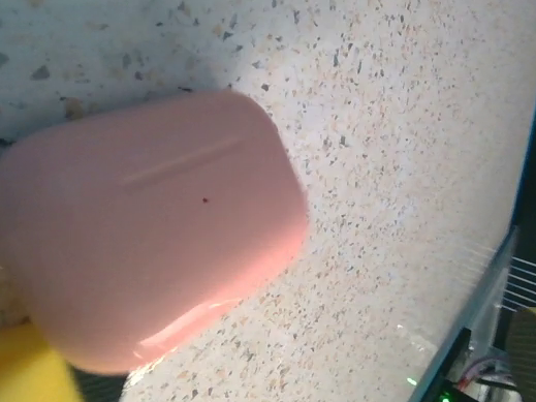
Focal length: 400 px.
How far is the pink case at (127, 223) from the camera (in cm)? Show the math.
Real span ≈ 5.6 cm
Endpoints: (22, 297), (272, 123)
Span in the image = sqrt((272 - 22)^2 + (297 - 123)^2) = 305 px
Depth = focal length * real span / span in the image = 400 * 5.6 / 305 = 7.3 cm
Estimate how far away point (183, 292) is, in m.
0.07
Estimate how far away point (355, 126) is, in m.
0.16
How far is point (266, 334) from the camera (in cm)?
15.0
